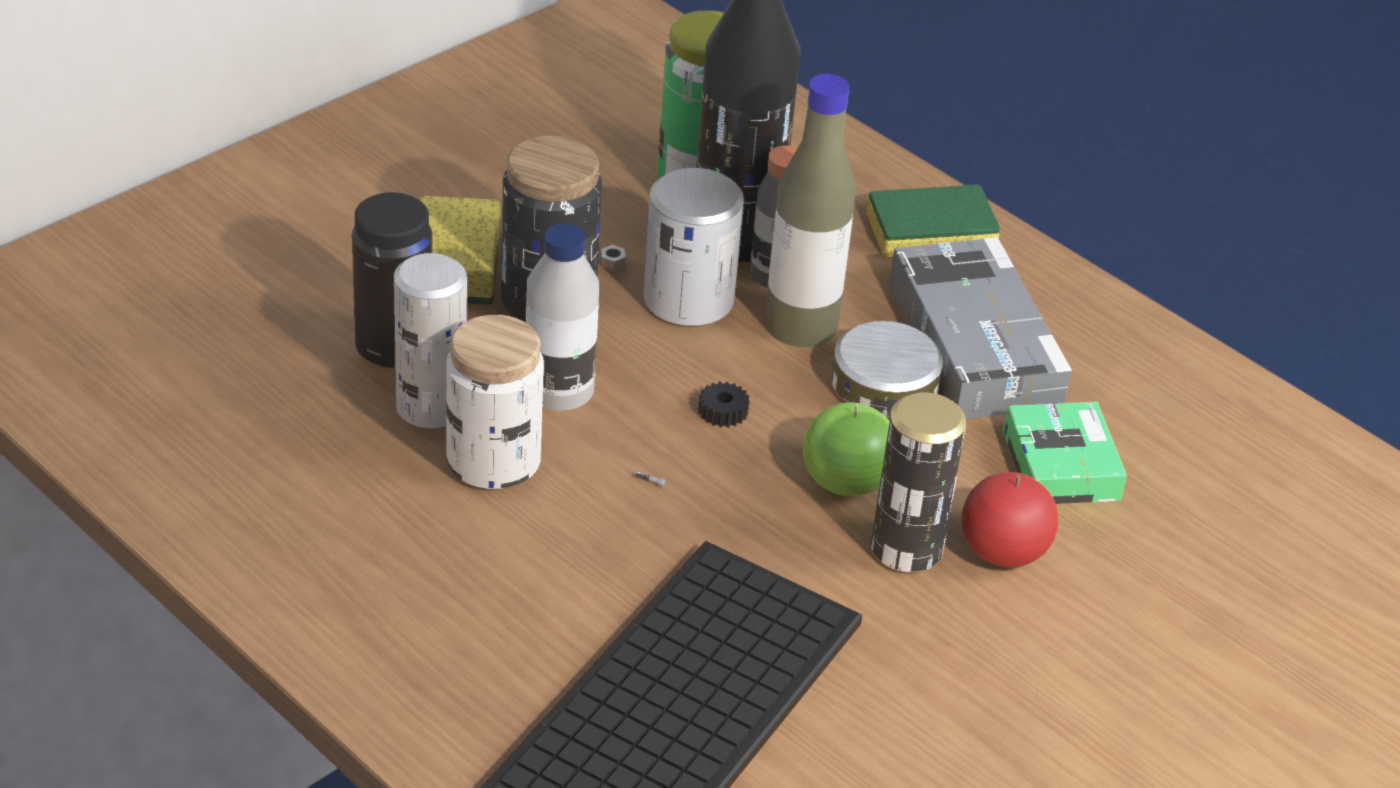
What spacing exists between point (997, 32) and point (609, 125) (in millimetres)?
1961

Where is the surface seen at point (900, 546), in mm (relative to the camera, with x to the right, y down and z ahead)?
(144, 110, 1784)

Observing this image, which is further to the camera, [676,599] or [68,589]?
[68,589]

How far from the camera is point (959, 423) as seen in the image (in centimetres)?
172.9

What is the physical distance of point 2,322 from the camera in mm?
1951

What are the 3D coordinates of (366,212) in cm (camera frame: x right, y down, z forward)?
(-25.1, -13.7, 187.1)

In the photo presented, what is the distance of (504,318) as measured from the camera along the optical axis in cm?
180.9

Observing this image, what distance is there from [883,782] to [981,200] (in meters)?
0.64

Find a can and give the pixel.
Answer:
(426,334)

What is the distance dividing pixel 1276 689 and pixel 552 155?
678 mm

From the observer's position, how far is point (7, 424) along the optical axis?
186.2 cm

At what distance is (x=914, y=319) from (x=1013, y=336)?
90mm

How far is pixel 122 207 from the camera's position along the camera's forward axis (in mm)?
2074

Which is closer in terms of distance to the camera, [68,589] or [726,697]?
[726,697]

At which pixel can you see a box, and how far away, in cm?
(1066,451), 187.7 cm

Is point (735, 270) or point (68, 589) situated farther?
point (68, 589)

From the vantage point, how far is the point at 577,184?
1.91 meters

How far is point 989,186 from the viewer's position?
372.6 centimetres

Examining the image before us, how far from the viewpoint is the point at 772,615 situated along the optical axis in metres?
1.74
